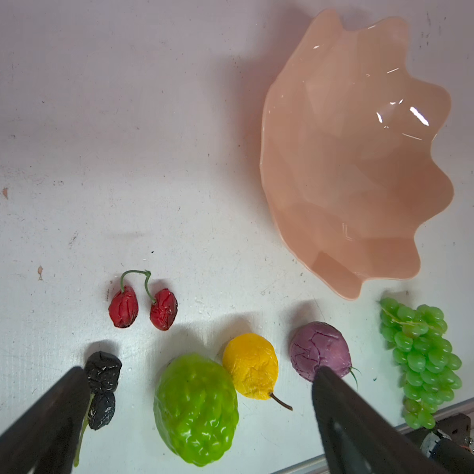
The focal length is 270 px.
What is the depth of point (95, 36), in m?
0.22
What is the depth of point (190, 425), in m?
0.20
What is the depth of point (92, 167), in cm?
22.7
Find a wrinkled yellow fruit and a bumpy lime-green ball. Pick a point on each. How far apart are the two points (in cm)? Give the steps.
Wrinkled yellow fruit: at (251, 362), depth ~ 24.4 cm
Bumpy lime-green ball: at (195, 395), depth ~ 21.1 cm
Gap in the image plane ~ 5.2 cm
Depth gap = 24.4 - 21.1 = 3.3 cm
Total distance = sqrt(gap in the image plane**2 + depth gap**2) = sqrt(5.2**2 + 3.3**2) = 6.2 cm
